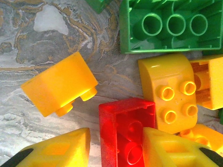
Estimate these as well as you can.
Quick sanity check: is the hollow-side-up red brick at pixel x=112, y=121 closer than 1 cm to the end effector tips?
no
